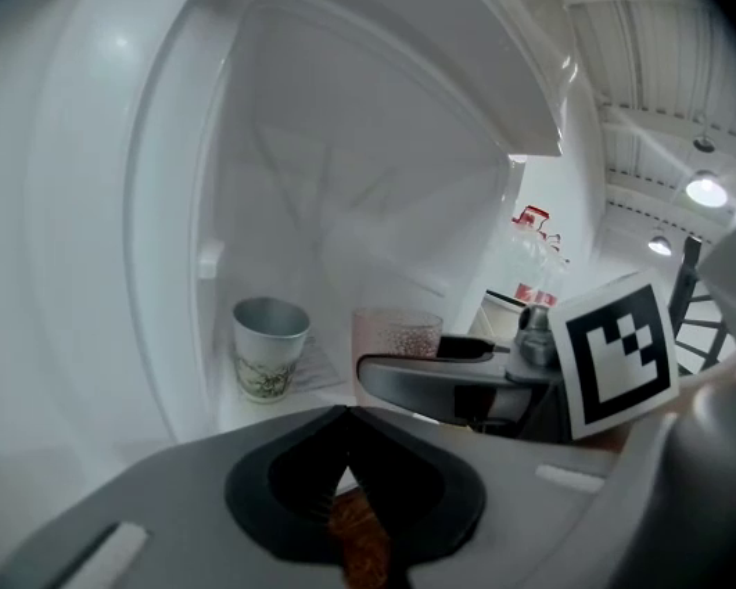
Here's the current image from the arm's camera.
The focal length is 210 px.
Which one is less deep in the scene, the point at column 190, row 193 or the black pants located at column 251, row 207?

Not in frame.

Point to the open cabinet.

column 318, row 201

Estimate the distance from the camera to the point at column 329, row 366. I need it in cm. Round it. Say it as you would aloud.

Twenty-eight centimetres.

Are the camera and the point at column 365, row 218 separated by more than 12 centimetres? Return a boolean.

True

